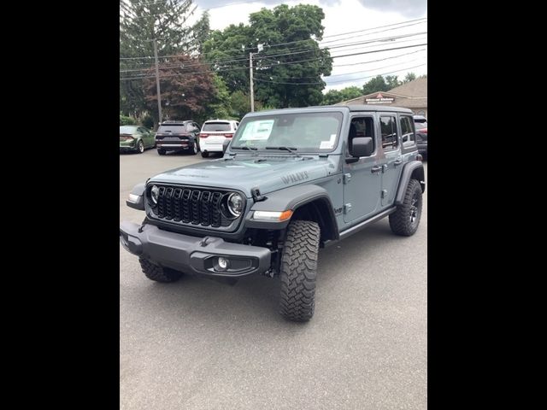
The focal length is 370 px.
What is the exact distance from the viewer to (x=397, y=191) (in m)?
4.97

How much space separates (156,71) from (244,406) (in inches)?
1090

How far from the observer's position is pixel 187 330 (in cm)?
302

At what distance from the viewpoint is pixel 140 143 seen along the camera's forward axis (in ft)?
62.0

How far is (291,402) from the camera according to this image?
2.17m

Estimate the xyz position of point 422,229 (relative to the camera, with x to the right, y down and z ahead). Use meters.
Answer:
(2.37, 0.39, 5.89)

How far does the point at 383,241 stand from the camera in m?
5.25

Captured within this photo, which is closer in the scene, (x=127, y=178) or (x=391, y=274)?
(x=391, y=274)

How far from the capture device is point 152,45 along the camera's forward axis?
4381 centimetres

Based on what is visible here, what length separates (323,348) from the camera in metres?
2.73

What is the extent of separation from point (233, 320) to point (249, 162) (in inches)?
61.7

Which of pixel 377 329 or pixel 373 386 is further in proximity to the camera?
pixel 377 329

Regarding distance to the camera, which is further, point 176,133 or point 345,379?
point 176,133

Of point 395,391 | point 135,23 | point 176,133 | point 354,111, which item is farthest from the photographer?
point 135,23

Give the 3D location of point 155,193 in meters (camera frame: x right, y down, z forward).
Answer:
(-1.08, -0.11, 3.40)

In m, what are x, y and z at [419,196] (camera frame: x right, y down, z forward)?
(2.20, -0.14, 5.61)

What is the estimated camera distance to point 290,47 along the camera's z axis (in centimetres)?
3844

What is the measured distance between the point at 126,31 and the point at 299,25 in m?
20.6

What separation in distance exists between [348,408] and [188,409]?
3.01 feet

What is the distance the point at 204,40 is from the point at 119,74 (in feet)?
161

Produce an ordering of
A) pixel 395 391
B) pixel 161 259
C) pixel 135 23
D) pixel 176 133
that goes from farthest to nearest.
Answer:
pixel 135 23
pixel 176 133
pixel 161 259
pixel 395 391

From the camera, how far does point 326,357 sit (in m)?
2.61

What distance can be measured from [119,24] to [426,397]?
2463mm
